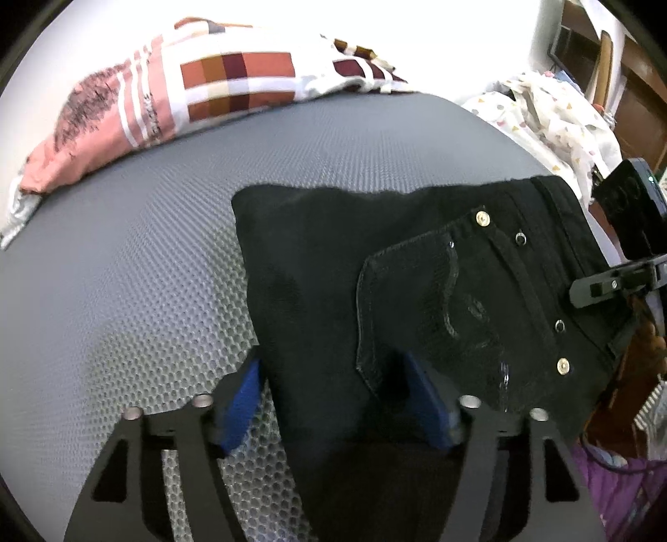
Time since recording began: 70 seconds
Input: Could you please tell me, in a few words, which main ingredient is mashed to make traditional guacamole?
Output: Avocado
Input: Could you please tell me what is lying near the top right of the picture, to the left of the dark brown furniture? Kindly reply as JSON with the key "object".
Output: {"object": "white patterned cloth"}
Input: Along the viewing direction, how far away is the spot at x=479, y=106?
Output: 61.6 cm
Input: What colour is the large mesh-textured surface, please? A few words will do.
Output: Grey
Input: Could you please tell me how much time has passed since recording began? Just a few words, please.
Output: 70 seconds
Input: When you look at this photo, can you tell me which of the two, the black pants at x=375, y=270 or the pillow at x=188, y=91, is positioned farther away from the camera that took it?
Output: the pillow
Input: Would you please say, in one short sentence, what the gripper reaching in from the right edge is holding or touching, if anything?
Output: It is touching the edge of a black garment.
